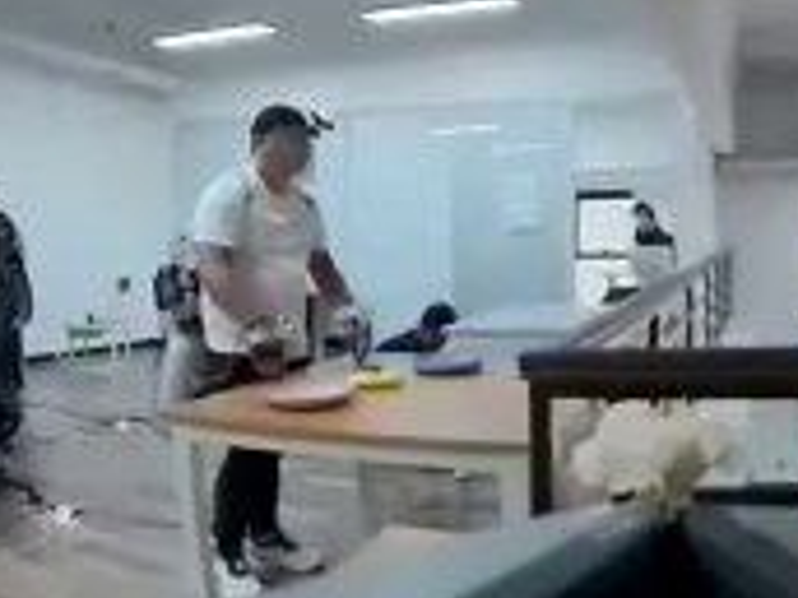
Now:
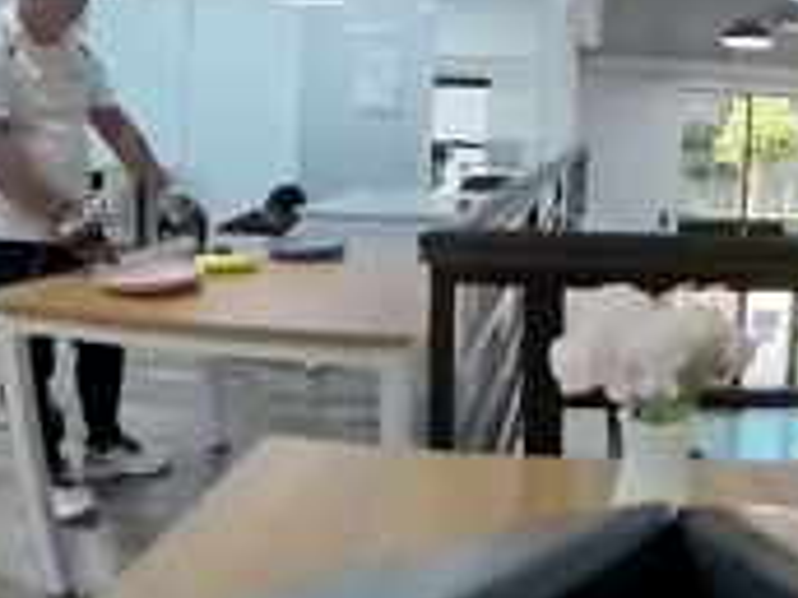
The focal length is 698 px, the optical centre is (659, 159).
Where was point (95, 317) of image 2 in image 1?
[256, 427]
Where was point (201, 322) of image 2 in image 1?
[353, 432]
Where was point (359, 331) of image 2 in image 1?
[484, 439]
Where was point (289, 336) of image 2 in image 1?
[429, 444]
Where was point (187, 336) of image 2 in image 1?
[339, 444]
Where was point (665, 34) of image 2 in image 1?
out of view
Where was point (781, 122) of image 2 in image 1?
out of view
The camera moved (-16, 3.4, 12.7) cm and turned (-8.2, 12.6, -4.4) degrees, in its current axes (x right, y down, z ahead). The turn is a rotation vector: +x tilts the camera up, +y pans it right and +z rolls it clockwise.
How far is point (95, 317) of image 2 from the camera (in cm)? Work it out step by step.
In image 1: (256, 427)
Lens distortion: too large to triangulate
Depth by eye ≈ 121.6 cm
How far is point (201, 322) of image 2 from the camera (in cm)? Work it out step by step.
In image 1: (353, 432)
Lens distortion: too large to triangulate
Depth by eye ≈ 124.4 cm
